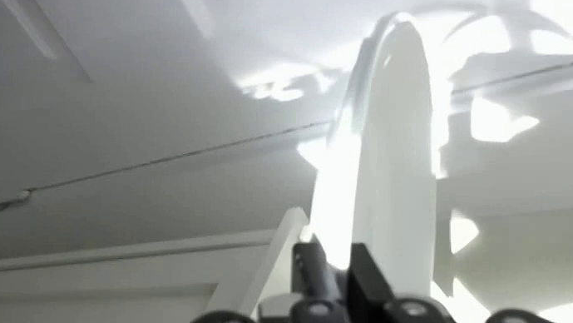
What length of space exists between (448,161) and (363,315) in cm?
47.0

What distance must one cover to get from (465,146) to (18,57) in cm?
49.3

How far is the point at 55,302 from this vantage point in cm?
53.8

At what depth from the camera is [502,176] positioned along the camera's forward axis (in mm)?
582

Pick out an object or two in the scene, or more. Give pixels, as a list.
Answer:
- plate (395, 151)

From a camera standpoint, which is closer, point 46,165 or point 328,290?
point 328,290

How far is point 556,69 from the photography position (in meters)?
0.52

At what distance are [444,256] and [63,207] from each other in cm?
51.7

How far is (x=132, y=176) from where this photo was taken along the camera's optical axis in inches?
29.57

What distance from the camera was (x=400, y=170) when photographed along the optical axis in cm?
24.4

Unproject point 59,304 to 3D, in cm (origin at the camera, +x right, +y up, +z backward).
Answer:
(-20.8, -13.0, -53.1)

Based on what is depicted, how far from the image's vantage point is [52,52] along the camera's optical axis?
26.28 inches

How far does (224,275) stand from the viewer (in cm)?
44.6

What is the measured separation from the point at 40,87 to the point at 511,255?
0.55m

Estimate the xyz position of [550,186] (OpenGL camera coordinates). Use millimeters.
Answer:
(233, -24, -575)

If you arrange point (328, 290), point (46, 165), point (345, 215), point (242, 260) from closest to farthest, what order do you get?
point (328, 290) < point (345, 215) < point (242, 260) < point (46, 165)

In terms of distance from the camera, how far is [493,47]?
0.52 metres

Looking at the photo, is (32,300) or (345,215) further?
(32,300)
